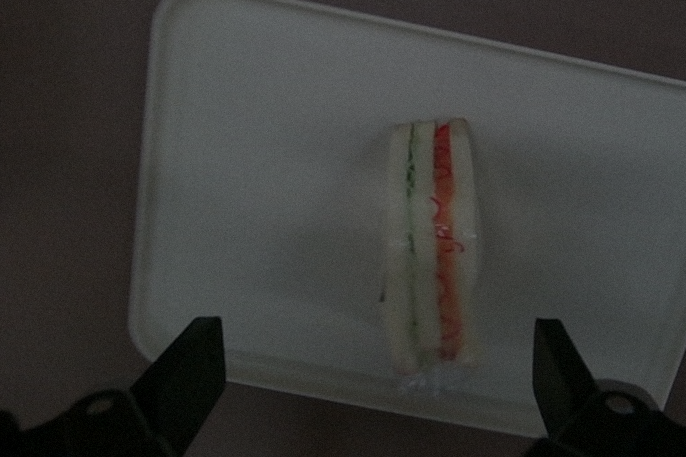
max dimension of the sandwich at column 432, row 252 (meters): 0.153
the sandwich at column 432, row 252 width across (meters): 0.051
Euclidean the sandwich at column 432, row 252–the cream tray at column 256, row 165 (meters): 0.140
